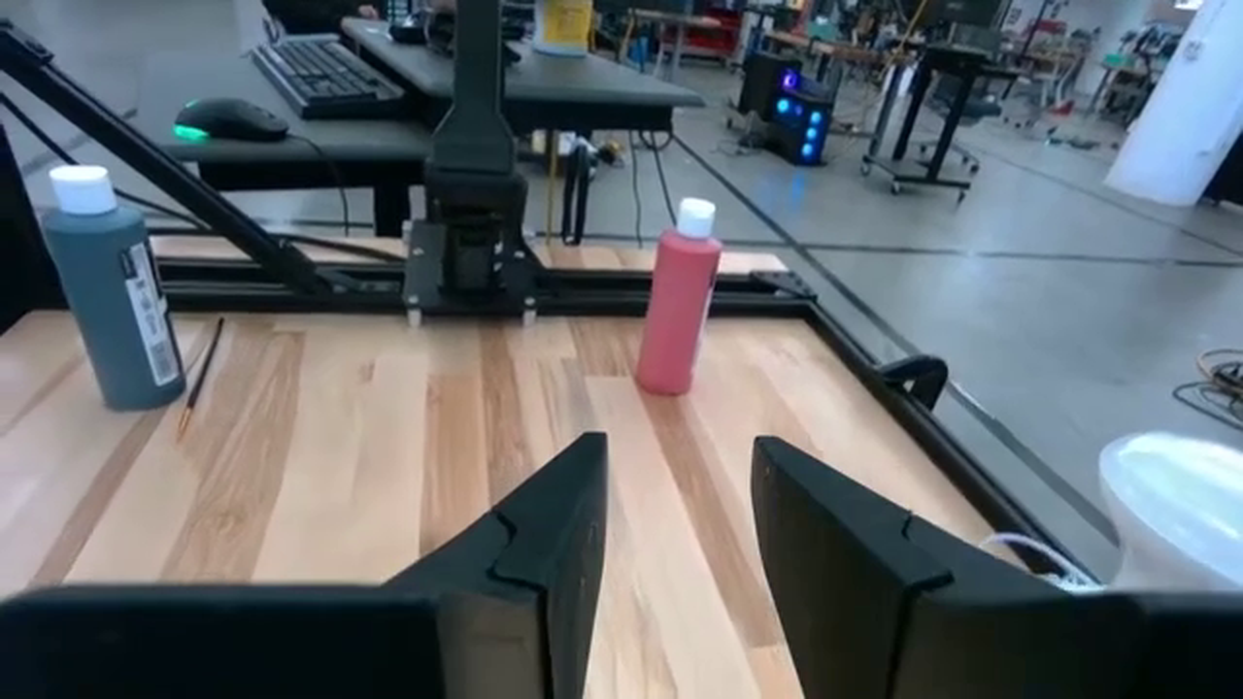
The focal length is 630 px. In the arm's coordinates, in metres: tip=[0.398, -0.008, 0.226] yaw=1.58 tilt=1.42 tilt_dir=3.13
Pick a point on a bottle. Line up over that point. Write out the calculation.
Bottle: pixel (92, 230)
Where the gripper would land: below the image
Offset right in the image ≈ -0.322 m
Offset up in the image ≈ 0.276 m
Image right, in the arm's axes = (cos(yaw), sin(yaw)) = (cos(1.58), sin(1.58)) = (-0.009, 1.000)
Image up, in the arm's axes = (-sin(yaw), cos(yaw)) = (-1.000, -0.009)
Move = offset right × image right + offset up × image up = -0.322 × (-0.009, 1.000) + 0.276 × (-1.000, -0.009) = (-0.273, -0.324) m
New position = tip + move = (0.398, -0.008) + (-0.273, -0.324) = (0.125, -0.332) m
Distance to move = √((-0.273)² + (-0.324)²) = 0.424 m
Lined up to begin with (within 0.02 m)? 0.424 ≥ 0.02, so no
